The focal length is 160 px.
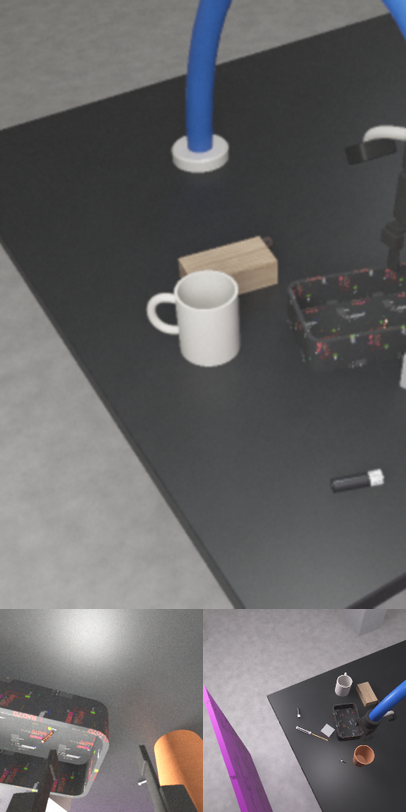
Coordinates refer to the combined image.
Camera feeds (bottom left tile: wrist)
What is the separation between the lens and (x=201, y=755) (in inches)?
5.86

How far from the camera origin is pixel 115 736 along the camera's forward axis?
0.195m

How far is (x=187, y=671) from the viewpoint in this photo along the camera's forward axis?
5.82 inches

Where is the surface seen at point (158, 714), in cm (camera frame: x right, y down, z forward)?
(6.3, 0.4, 17.6)

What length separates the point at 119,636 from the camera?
0.132 metres

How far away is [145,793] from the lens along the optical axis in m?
0.266

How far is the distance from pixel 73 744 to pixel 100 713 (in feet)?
0.240

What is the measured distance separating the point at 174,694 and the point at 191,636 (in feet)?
0.176

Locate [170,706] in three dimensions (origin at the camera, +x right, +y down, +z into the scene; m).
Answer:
(0.073, -0.004, 0.170)

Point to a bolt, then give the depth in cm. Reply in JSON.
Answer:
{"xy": [47, 737], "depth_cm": 18.9}

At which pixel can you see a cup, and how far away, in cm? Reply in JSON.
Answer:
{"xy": [195, 771], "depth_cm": 13.7}

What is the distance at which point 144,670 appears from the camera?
14.8 centimetres

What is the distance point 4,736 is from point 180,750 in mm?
203

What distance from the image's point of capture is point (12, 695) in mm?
134

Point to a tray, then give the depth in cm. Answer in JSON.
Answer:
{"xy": [19, 739], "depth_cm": 19.8}

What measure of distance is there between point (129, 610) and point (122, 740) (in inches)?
5.46

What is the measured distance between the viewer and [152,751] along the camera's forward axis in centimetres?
20.9
